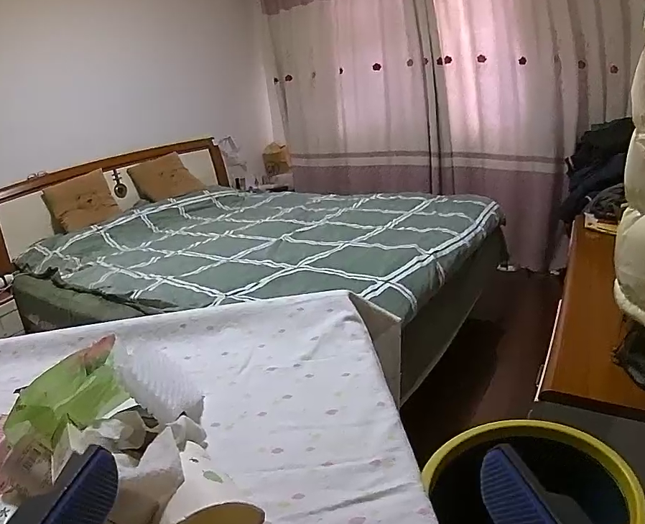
From this vantage point, how far off is the wooden desk at (x=590, y=324) (m)?
0.89
Quick check: how far is the wooden desk at (x=590, y=324) from the paper cup at (x=206, y=515) (m)?
0.95
which one is more distant the surface at (x=398, y=100) or the paper cup at (x=206, y=515)
surface at (x=398, y=100)
